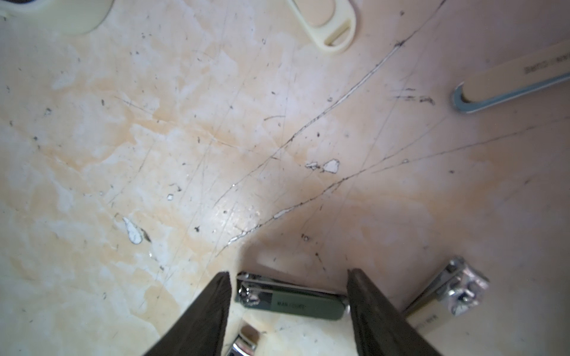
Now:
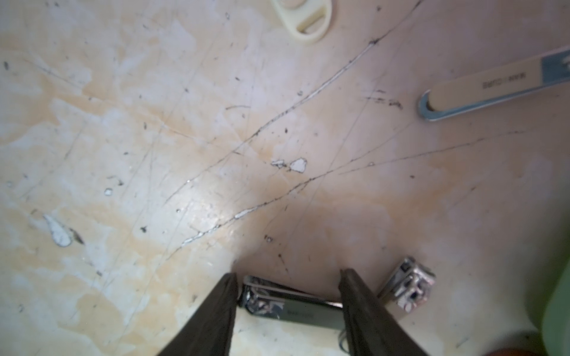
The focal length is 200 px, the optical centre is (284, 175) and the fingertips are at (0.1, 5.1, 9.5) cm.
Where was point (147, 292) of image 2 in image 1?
[199, 286]
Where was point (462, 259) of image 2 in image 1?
[522, 262]
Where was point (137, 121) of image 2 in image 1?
[192, 136]
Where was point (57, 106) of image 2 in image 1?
[135, 130]
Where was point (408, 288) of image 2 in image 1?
[455, 290]
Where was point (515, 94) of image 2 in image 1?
[568, 74]
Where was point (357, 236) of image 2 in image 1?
[395, 235]
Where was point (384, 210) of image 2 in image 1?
[422, 208]
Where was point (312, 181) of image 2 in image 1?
[345, 180]
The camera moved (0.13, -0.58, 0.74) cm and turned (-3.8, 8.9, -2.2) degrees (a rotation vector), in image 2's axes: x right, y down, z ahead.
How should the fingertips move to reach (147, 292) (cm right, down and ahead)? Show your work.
Same point in image 1: (199, 286)
Lens distortion: small
Without the rotation = (199, 286) rotated by (3.8, -8.9, 2.2) degrees = (159, 274)
Parallax in y = 274 − 292 = -18 px
Pixels from centre = 274 − 175 = 99 px
Depth = (focal length × move down − pixels from centre × move ahead) ÷ parallax = (200 × (-0.58) − 99 × 0.74) ÷ (-18) = (-116 − 73.26) ÷ (-18) = -189.26 ÷ (-18) = 10.5 cm
Right of the camera ≈ -7.3 cm
Down from the camera ≈ 5.7 cm
From the fingertips = (right, down, depth) − fingertips = (-7.3, 5.7, 10.5) − (0.1, 5.1, 9.5) = (-7.4, 0.6, 1.0) cm
Between the fingers? no
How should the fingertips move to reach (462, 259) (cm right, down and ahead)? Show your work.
Same point in image 1: (522, 262)
Lens distortion: small
Without the rotation = (522, 262) rotated by (3.8, -8.9, 2.2) degrees = (451, 242)
Parallax in y = 242 − 259 = -17 px
Pixels from centre = 242 − 175 = 67 px
Depth = (focal length × move down − pixels from centre × move ahead) ÷ parallax = (200 × (-0.58) − 67 × 0.74) ÷ (-17) = (-116 − 49.58) ÷ (-17) = -165.58 ÷ (-17) = 9.7 cm
Right of the camera ≈ 8.6 cm
Down from the camera ≈ 3.8 cm
From the fingertips = (right, down, depth) − fingertips = (8.6, 3.8, 9.7) − (0.1, 5.1, 9.5) = (8.5, -1.3, 0.2) cm
Between the fingers? no
